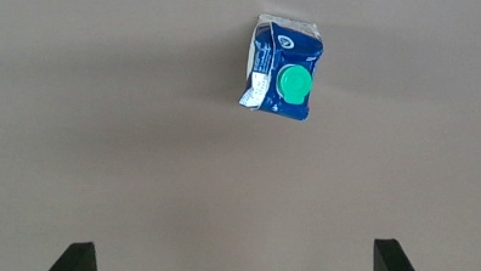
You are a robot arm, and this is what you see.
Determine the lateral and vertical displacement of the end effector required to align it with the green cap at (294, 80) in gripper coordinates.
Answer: right: 3.9 cm; up: 2.5 cm
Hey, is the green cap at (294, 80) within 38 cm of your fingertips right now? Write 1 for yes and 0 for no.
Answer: 1
